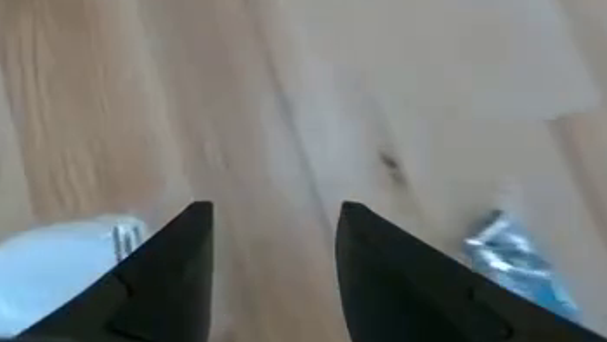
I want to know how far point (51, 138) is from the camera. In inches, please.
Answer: 6.0 in
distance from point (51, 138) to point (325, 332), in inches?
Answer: 3.7 in
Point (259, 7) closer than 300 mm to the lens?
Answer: Yes
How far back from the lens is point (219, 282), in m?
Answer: 0.158 m
